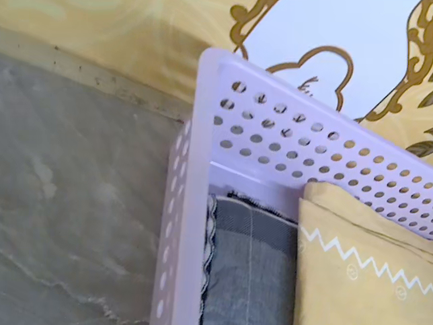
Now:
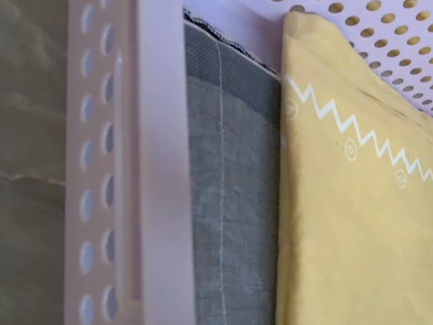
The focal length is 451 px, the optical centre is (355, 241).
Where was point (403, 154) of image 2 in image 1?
[402, 273]
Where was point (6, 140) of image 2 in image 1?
[132, 301]
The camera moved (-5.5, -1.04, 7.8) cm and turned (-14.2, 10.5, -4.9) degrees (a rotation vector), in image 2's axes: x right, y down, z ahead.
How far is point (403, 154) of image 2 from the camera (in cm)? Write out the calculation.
Same point in image 1: (402, 273)
Lens distortion: small, but non-square pixels can throw off triangulation
Depth by eye: about 29.8 cm
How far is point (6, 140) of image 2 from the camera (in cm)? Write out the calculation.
Same point in image 1: (132, 301)
Lens distortion: small, but non-square pixels can throw off triangulation
Depth by eye: about 14.3 cm
